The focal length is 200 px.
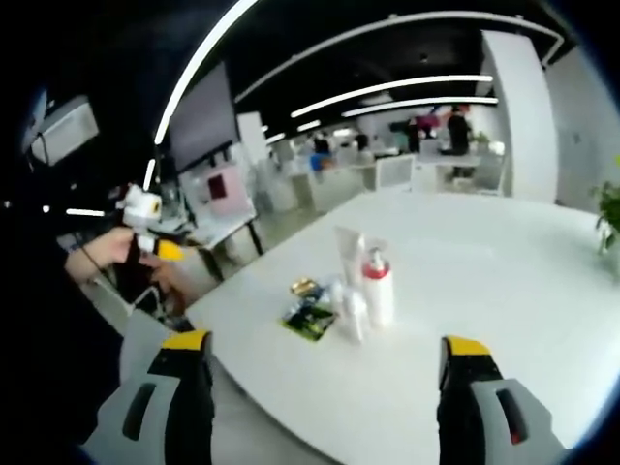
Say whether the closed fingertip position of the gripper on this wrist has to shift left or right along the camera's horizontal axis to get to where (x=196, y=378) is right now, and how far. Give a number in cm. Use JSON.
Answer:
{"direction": "left", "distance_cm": 6.1}

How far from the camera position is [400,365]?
10.53 inches

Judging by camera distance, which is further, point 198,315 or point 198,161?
point 198,161

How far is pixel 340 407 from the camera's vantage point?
0.745 feet

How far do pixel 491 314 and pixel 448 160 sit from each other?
99.28 inches

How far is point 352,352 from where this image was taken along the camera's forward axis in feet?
1.041

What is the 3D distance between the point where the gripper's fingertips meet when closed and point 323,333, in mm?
268

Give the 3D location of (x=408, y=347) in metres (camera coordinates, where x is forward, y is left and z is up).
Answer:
(0.294, -0.145, -0.177)

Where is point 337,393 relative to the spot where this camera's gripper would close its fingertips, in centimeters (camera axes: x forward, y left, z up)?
(12.2, -1.2, -17.4)

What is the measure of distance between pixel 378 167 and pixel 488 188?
1181 millimetres

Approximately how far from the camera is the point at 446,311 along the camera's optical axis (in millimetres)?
333

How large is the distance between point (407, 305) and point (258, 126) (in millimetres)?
5190

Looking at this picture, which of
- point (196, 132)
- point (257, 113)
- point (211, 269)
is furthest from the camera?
point (257, 113)

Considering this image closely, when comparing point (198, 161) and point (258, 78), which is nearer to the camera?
point (198, 161)

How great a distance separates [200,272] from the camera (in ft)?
5.231

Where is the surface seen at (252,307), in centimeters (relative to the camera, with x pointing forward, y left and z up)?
(49.0, 18.1, -16.8)

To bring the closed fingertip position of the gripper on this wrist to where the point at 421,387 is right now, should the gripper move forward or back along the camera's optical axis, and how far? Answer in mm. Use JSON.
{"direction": "forward", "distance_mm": 91}

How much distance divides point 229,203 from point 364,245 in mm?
747

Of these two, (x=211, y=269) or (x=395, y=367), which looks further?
(x=211, y=269)

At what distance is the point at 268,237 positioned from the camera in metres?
3.063

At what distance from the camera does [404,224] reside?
0.725 metres

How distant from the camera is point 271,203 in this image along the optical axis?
414.3cm

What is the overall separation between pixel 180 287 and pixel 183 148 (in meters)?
1.193

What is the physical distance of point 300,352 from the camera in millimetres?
340

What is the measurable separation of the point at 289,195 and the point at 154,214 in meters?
3.716

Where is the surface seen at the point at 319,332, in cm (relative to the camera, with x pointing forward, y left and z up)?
(37.1, 0.6, -17.4)

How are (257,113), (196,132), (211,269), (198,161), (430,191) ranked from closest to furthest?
(196,132), (198,161), (211,269), (430,191), (257,113)
